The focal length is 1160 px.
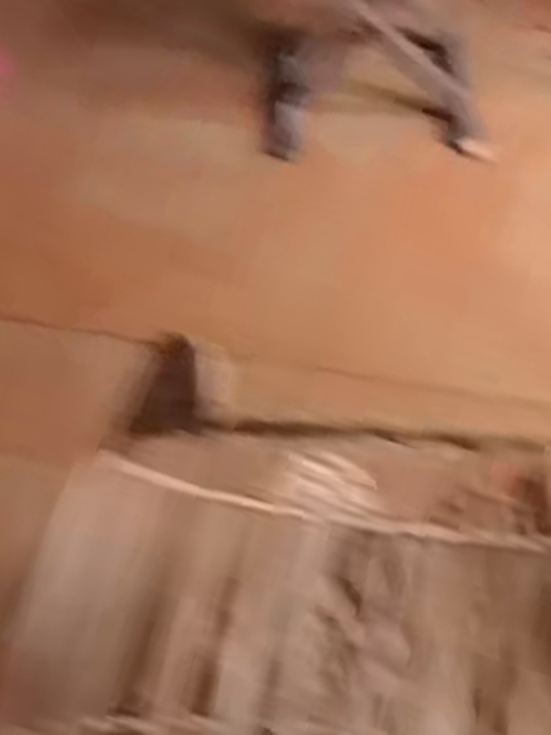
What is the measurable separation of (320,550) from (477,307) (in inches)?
21.92

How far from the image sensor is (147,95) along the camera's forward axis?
5.961ft

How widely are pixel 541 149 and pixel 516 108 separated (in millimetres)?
81

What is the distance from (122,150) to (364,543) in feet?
3.333

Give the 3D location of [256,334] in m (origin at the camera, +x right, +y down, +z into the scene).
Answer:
(-0.021, -0.039, 1.350)

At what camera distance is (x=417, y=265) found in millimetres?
1399

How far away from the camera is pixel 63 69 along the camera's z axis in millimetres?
1888

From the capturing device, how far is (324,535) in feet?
2.832

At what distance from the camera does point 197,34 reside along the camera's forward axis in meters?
1.962

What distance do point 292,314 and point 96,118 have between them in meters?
0.611

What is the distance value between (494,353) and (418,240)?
0.195 metres

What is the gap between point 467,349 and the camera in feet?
4.283

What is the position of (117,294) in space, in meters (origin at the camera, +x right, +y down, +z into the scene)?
(-0.199, -0.094, 1.474)

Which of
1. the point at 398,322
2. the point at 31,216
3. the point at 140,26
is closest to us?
the point at 398,322

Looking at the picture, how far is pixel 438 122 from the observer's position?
4.861 ft

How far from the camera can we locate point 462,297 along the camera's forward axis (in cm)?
135.1

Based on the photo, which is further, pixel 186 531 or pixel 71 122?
pixel 71 122

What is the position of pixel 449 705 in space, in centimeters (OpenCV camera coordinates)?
(12.8, 24.6, 86.0)

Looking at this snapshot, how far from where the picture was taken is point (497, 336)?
131.7 centimetres

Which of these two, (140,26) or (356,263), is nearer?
(356,263)

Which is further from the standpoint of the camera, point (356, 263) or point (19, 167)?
point (19, 167)

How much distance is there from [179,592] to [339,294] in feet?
2.056

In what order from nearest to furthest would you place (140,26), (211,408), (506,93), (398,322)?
(211,408) < (398,322) < (506,93) < (140,26)
